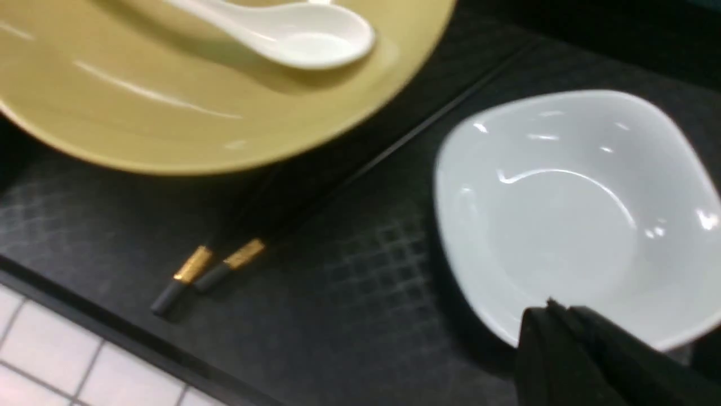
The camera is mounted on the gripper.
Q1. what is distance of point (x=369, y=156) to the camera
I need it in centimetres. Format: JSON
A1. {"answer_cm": 28.3}

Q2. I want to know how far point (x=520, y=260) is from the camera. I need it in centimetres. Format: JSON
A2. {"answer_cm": 25.3}

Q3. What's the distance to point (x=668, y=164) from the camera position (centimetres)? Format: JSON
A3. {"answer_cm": 24.7}

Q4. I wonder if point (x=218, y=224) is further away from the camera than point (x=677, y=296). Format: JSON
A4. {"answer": true}

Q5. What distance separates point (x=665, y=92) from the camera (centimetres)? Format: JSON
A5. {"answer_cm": 29.4}

